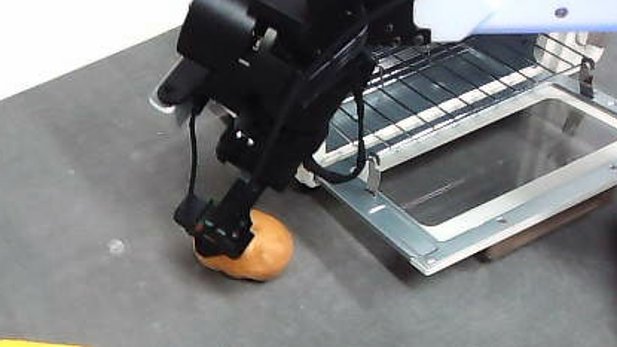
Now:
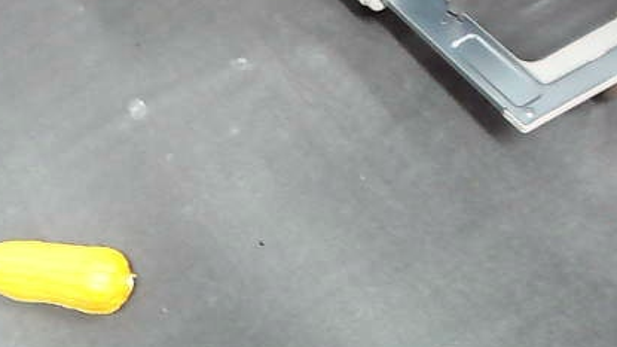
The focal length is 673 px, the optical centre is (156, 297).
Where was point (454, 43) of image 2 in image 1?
[370, 211]
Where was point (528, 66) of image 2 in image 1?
[428, 229]
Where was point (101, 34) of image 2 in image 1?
[88, 191]
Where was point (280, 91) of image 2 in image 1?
hidden
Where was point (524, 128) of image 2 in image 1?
[426, 271]
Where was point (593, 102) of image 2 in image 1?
[479, 261]
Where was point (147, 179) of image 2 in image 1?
[122, 300]
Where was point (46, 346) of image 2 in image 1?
out of view
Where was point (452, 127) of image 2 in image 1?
[372, 274]
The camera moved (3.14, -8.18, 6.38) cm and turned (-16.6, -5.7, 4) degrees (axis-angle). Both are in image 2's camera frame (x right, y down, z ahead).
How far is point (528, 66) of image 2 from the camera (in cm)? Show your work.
Same point in image 1: (428, 229)
Lens distortion: small
Without the rotation = (428, 229) rotated by (16.6, 5.7, -4) degrees = (523, -14)
Shift in y = -14 - 66 = -80 px
Pixels from centre = -14 - 297 = -311 px
Depth = (focal length * move down - pixels from centre * move ahead) / shift = (673 * (-8.18) - (-311) * 6.38) / (-80) = (-5505.14 - (-1984.18)) / (-80) = -3520.96 / (-80) = 44.0 cm
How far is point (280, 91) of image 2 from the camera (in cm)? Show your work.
Same point in image 1: hidden, so can't triangulate
Estimated depth ≈ 53.6 cm
